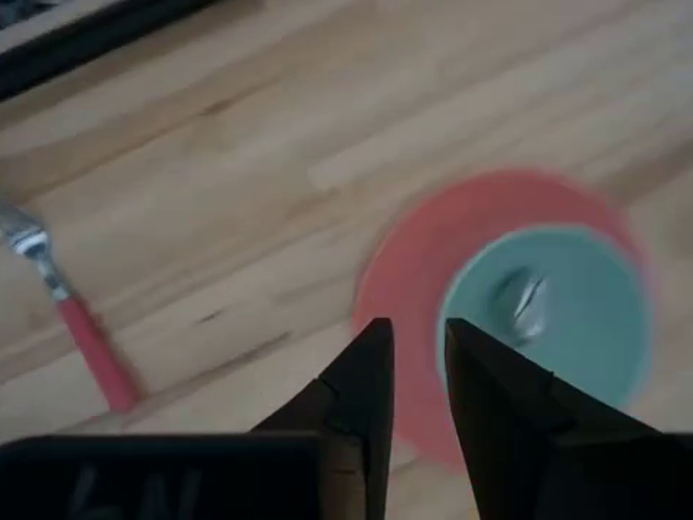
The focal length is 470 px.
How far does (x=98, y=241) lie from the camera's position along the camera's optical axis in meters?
0.357

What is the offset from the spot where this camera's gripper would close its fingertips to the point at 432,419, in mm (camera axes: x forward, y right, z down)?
(263, 52, 109)

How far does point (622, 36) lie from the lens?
35.6cm

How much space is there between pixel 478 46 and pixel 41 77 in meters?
0.318

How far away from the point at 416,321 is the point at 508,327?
7.1cm

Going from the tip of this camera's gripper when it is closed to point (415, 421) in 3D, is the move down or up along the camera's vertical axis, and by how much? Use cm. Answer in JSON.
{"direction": "down", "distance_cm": 10.9}

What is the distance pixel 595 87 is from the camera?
35.9cm

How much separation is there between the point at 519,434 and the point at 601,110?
1.233 ft

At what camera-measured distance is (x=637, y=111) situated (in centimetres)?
36.2

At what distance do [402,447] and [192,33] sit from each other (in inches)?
14.05

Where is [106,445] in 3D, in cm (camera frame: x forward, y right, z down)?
(3.6, -1.8, 1.4)

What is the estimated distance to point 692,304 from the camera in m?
0.380

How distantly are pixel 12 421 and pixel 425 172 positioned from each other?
0.367 metres

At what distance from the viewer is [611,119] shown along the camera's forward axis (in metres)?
0.362

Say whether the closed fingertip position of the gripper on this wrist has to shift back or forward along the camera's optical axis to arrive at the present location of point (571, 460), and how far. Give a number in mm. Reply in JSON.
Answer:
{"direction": "back", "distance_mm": 57}

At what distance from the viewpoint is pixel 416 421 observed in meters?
0.371

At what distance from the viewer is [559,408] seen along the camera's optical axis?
6.3cm

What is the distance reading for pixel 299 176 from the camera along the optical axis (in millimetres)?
358

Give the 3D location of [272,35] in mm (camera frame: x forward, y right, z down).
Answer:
(347, -54, -165)

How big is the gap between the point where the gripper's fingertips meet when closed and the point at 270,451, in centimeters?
7.7

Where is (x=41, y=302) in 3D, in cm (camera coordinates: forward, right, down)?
(36.0, -22.6, 3.2)

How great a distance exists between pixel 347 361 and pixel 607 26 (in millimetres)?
398
